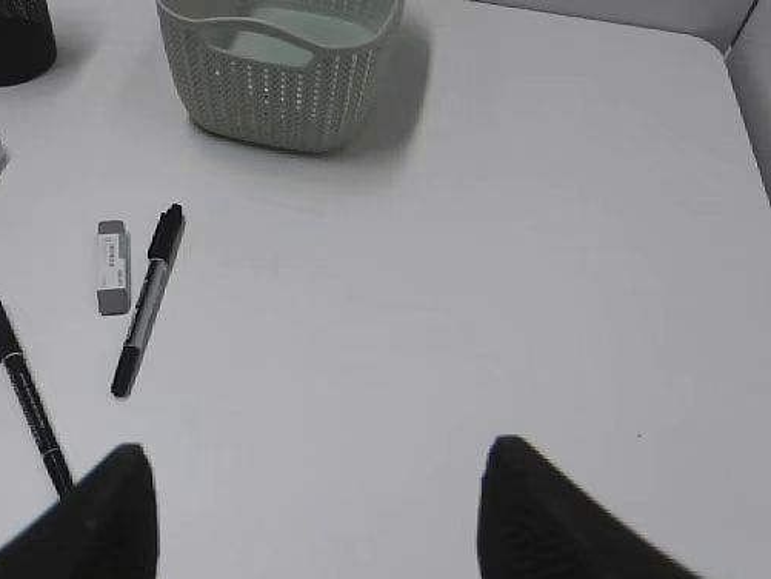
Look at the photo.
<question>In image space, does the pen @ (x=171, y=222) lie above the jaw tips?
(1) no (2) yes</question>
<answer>(2) yes</answer>
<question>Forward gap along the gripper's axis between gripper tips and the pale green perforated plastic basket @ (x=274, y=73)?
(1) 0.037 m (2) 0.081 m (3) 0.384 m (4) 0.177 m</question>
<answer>(3) 0.384 m</answer>
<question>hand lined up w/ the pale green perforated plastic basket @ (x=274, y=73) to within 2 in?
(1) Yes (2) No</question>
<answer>(1) Yes</answer>
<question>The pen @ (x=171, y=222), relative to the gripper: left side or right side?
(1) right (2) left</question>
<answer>(2) left</answer>
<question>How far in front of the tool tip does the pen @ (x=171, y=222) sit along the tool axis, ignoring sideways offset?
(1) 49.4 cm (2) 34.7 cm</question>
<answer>(2) 34.7 cm</answer>
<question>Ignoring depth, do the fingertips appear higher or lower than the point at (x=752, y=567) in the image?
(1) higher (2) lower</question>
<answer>(1) higher</answer>
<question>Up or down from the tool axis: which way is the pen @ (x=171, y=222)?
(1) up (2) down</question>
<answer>(2) down</answer>
